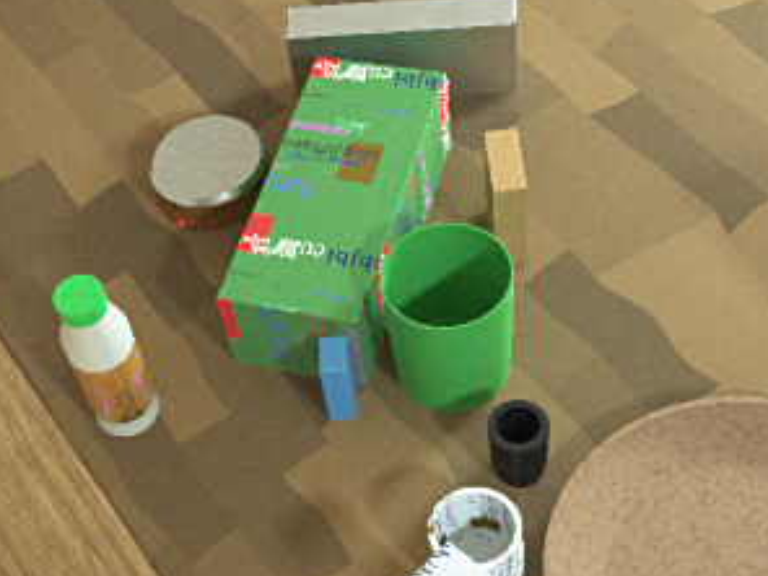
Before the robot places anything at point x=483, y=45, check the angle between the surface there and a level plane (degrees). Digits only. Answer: 90
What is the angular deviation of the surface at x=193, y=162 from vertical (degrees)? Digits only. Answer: 90
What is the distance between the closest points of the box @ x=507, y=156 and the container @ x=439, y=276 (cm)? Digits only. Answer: 4.4
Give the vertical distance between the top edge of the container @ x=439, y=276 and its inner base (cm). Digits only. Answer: 9.0
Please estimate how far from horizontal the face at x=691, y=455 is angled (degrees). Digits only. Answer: 23
